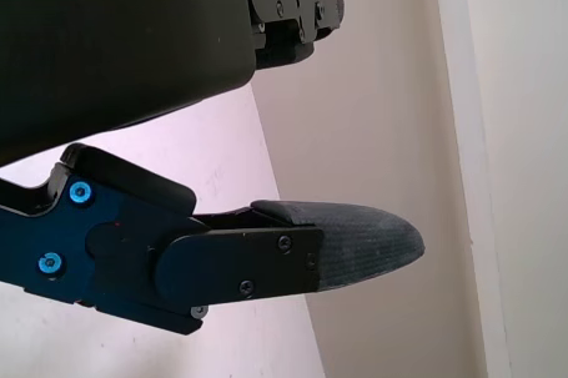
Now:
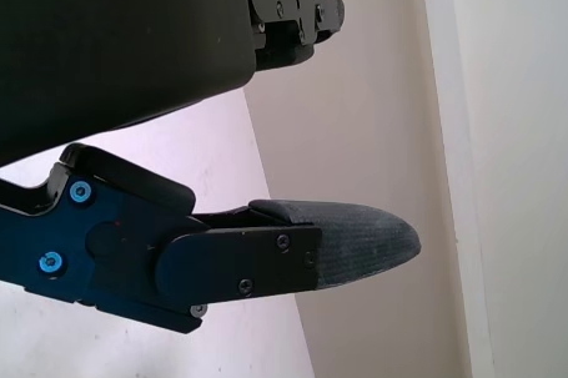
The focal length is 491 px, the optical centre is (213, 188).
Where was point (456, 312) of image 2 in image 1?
[471, 316]
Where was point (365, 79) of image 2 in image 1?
[376, 77]
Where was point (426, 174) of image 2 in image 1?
[439, 174]
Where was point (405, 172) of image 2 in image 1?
[417, 173]
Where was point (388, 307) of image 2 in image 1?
[401, 311]
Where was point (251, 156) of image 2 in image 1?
[260, 158]
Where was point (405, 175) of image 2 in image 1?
[417, 175]
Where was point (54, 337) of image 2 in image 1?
[58, 347]
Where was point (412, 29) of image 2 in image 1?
[424, 26]
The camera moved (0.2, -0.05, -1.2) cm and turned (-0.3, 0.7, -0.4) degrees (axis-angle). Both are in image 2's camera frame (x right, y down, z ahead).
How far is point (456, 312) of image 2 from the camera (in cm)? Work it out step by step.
Same point in image 1: (471, 316)
Lens distortion: small
With the camera's turn undone = (471, 316) rotated by (0.3, -0.7, 0.4) degrees = (462, 314)
Disparity in x = 462 − 456 = 6 px, too small to triangulate
Depth by eye ≈ 64.6 cm
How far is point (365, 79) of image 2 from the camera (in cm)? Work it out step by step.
Same point in image 1: (376, 77)
Lens distortion: small
With the camera's turn undone = (376, 77) rotated by (0.3, -0.7, 0.4) degrees = (370, 76)
Disparity in x = 370 − 365 = 5 px, too small to triangulate
Depth by eye ≈ 56.8 cm
